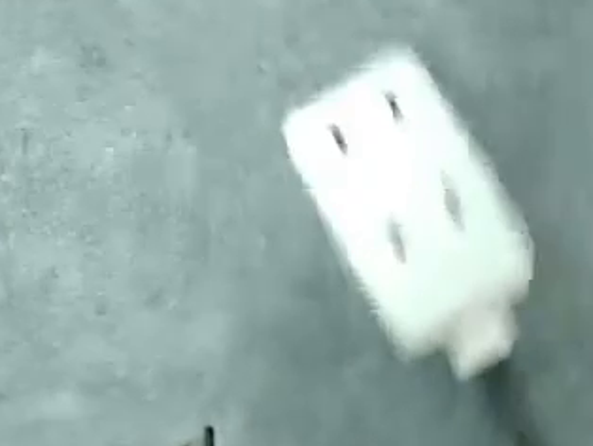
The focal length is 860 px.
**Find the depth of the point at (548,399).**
156 mm

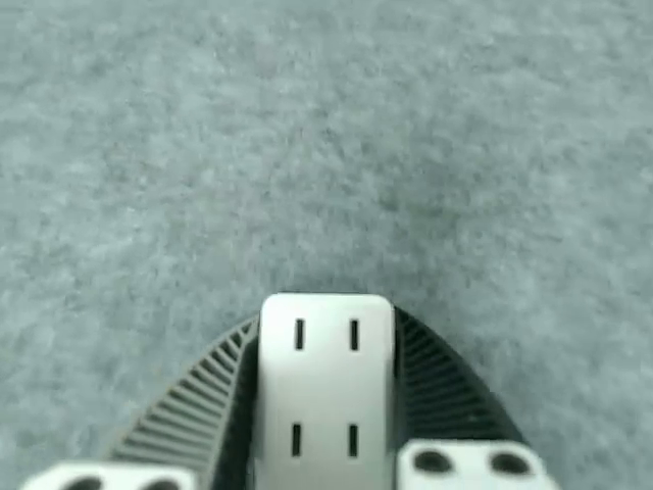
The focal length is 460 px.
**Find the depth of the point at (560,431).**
125 mm

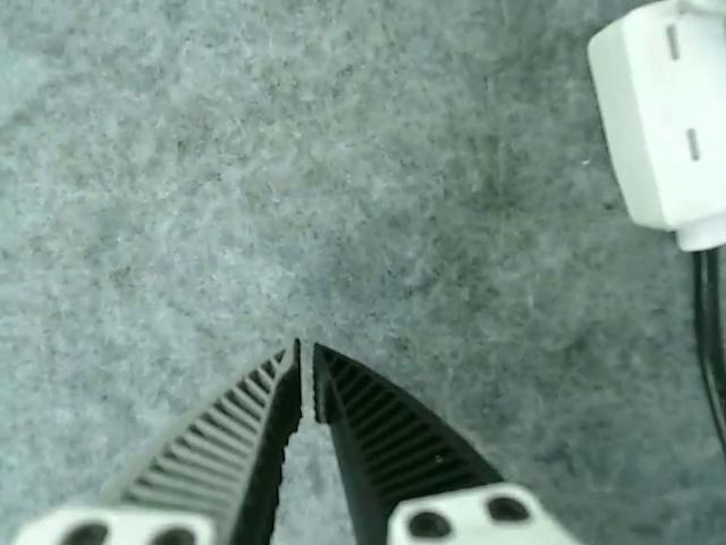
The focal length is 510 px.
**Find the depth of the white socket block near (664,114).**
102 mm

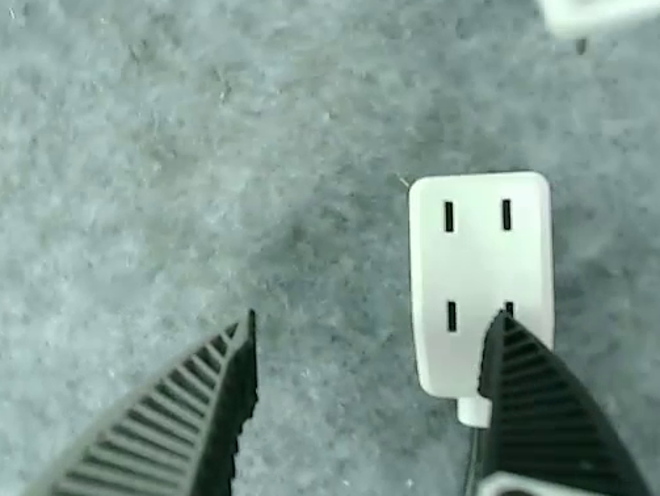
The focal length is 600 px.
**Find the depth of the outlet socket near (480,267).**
130 mm

